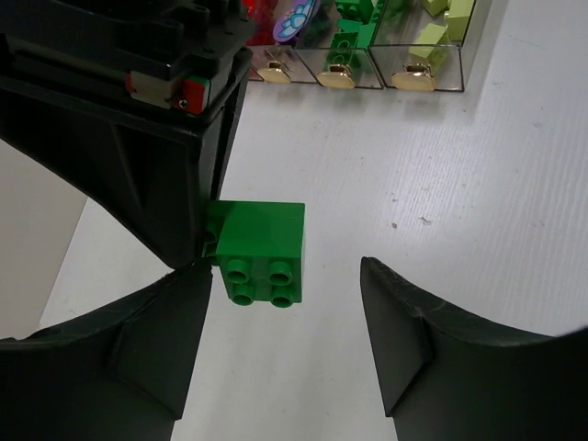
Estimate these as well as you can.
(1) How far into the scene is the spot at (473,28), counting from the camera, in centimetres? Reply in plain English.
Solution: The z-distance from the camera to the spot at (473,28) is 32.1 centimetres.
(2) Estimate how far from the lens the spot at (507,288) is. Report lengths in centimetres. Reply in plain English.
Solution: By my estimate, the spot at (507,288) is 28.1 centimetres from the camera.
(3) What's the camera depth reading for the spot at (420,381), in centimetres? Reply in plain English.
Solution: The spot at (420,381) lies at roughly 7.6 centimetres from the camera.
(4) Tell me the distance from the camera to the spot at (311,213). Report lengths in centimetres. Reply in plain English.
Solution: Relative to the camera, the spot at (311,213) sits at a depth of 37.9 centimetres.
(5) Depth reading at the spot at (189,318), in centimetres? Reply in plain English.
Solution: From where the picture was taken, the spot at (189,318) is about 12.2 centimetres away.
(6) The spot at (277,224) is how far from the camera, in centimetres? Reply in plain English.
Solution: The range from the camera to the spot at (277,224) is 13.9 centimetres.
(7) Tell me if the spot at (430,159) is beyond 52 centimetres from the camera. (Y/N)
Solution: N
(8) How far from the spot at (311,213) is the spot at (430,159), in centimetres? Reply in plain English.
Solution: The spot at (430,159) and the spot at (311,213) are 12.7 centimetres apart.
